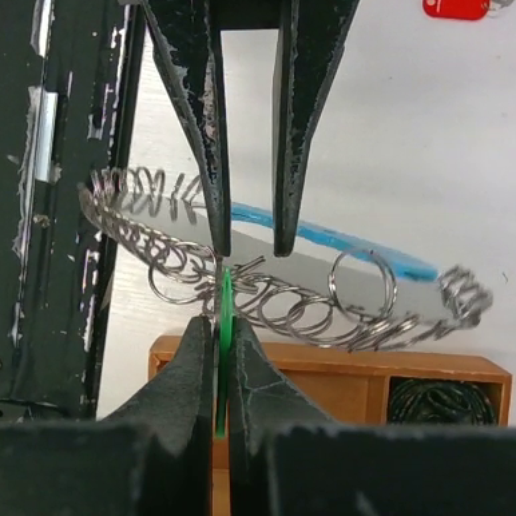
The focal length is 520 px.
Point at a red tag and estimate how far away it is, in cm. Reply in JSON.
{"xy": [445, 2], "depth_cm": 38.5}
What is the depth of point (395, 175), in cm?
40.2
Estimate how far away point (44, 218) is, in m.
0.417
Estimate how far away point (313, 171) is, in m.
0.405
